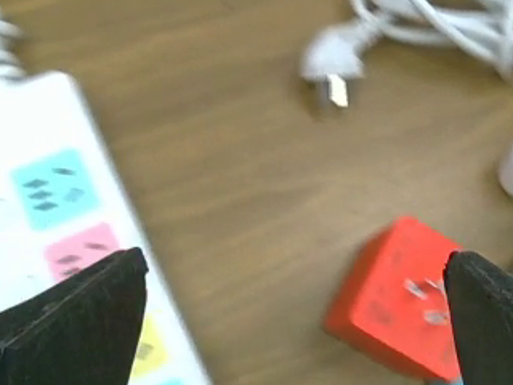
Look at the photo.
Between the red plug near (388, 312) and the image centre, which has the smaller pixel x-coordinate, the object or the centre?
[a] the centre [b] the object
[a]
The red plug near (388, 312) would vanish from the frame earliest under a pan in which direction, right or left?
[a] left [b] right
[a]
